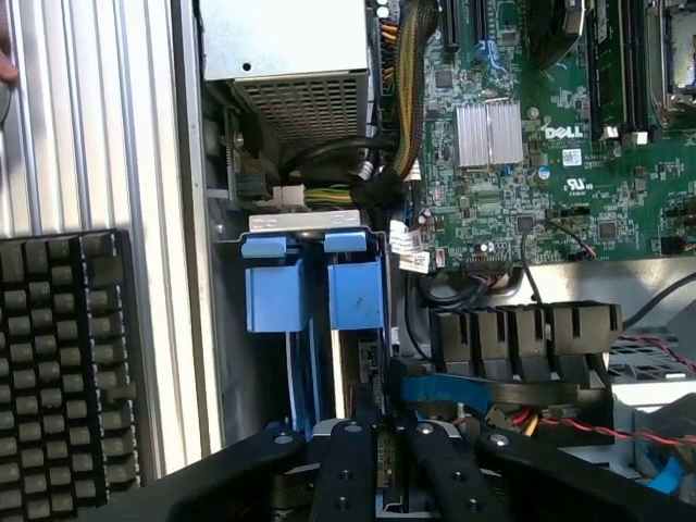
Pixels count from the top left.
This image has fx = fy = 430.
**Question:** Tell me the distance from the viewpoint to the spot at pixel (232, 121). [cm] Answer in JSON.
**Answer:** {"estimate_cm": 18.8}

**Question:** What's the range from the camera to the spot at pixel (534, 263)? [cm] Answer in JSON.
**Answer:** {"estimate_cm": 30.8}

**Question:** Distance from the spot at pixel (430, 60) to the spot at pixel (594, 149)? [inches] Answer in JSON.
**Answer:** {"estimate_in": 5.3}

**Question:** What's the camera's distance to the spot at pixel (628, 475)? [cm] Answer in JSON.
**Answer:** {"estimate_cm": 22.6}

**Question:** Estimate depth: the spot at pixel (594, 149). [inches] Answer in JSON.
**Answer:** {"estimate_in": 11.9}

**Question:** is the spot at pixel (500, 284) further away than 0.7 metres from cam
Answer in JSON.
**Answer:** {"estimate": false}

